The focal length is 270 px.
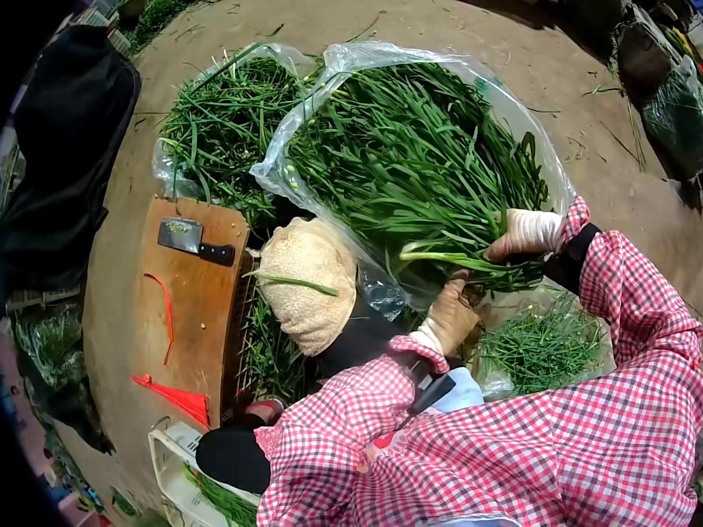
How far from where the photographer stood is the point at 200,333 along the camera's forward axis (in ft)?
1.762

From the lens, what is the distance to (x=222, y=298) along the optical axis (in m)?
0.530

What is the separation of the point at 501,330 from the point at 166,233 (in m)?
0.953

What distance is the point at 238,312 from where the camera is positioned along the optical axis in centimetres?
59.9

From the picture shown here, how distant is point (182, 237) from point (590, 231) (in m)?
0.760

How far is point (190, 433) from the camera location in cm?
60.0

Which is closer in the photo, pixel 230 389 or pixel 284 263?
pixel 284 263

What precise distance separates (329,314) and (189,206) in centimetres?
44.4

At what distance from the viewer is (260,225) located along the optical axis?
0.647m

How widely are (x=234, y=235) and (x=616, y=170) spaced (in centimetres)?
133.6

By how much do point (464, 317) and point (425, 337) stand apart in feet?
0.249

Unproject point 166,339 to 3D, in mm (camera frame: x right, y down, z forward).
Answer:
(-483, 187, 553)

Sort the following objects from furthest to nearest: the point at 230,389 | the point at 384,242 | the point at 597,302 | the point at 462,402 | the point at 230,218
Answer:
1. the point at 230,389
2. the point at 230,218
3. the point at 384,242
4. the point at 462,402
5. the point at 597,302

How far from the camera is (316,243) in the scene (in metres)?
0.399

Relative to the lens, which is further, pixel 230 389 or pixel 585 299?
pixel 230 389

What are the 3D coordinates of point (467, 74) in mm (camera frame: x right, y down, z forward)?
(209, -374, 395)

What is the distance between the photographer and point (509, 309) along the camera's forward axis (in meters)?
0.694

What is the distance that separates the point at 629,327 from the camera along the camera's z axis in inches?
6.99

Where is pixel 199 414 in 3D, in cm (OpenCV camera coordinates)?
(-40.2, 37.1, 52.7)

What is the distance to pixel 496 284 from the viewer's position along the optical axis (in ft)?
1.136

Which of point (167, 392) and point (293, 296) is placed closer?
point (293, 296)

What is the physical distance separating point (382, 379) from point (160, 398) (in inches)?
27.54

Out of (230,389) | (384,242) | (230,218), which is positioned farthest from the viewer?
(230,389)
